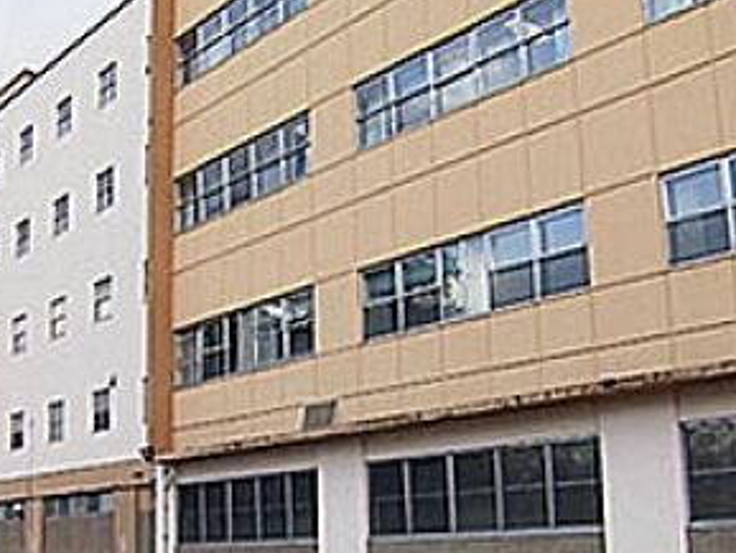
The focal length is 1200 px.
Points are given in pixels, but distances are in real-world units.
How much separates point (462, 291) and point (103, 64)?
1927cm

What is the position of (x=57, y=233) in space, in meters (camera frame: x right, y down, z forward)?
(-9.36, -1.27, 36.11)

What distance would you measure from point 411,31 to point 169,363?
9219 mm

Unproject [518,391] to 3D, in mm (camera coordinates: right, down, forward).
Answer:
(2208, 1696, 17576)

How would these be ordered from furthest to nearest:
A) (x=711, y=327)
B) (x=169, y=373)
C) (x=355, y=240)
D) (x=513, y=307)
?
(x=169, y=373) → (x=355, y=240) → (x=513, y=307) → (x=711, y=327)

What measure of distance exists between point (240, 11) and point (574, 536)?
14.3 m

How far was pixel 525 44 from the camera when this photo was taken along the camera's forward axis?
1884 centimetres

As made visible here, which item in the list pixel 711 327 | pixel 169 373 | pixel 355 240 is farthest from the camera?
pixel 169 373

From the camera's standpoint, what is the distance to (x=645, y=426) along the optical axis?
1598 centimetres

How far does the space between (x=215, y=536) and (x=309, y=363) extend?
15.1 feet

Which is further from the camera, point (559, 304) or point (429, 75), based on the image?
point (429, 75)

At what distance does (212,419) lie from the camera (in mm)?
24183

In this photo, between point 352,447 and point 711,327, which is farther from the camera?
point 352,447

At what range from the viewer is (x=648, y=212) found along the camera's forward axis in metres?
16.4

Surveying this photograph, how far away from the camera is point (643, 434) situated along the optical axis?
15999 mm

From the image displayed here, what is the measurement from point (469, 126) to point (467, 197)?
116 cm

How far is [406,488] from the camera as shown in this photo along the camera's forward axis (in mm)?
19579

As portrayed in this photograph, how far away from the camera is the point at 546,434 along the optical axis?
17357mm

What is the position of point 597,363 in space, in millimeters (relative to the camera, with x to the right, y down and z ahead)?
(3163, 1208, 16557)

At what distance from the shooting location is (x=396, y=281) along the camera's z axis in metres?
20.4

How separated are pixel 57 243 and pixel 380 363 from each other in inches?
729

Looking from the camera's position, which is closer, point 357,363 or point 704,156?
point 704,156

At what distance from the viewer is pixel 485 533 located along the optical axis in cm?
1801
